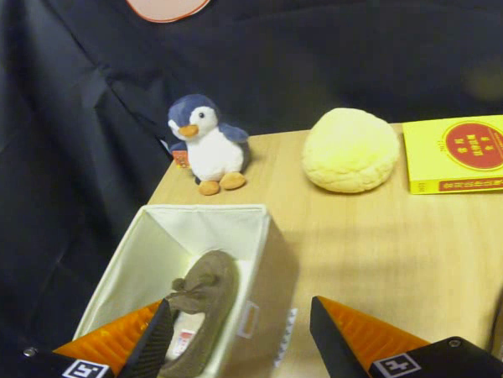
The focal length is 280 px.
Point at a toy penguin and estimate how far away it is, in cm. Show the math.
Location: (215, 140)
Endpoints: (187, 153), (239, 129)
Apparent size = √((239 - 187)² + (153 - 129)²) = 57 px
Actual size ≈ 11.9 cm
Distance from the camera = focal length × actual size / apparent size = 280 × 11.9 / 57 = 58.5 cm
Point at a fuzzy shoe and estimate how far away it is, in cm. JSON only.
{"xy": [200, 301], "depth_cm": 35.9}
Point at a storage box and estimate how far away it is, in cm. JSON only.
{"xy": [174, 233], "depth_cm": 39.2}
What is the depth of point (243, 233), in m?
0.339
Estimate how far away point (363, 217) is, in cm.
42.2
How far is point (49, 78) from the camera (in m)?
0.664
